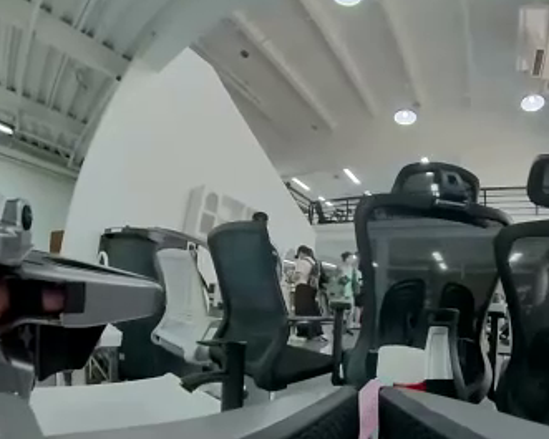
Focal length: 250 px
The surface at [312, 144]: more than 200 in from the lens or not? yes
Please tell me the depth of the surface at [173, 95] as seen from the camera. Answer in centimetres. About 307.7 cm.
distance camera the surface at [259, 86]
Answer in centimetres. I'd estimate 602.3 cm.
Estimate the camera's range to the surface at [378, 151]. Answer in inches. 223.7 in, roughly.
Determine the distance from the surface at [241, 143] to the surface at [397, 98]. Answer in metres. About 3.823 m, straight-line.
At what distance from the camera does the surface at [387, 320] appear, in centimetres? Looks like 64.5 cm.
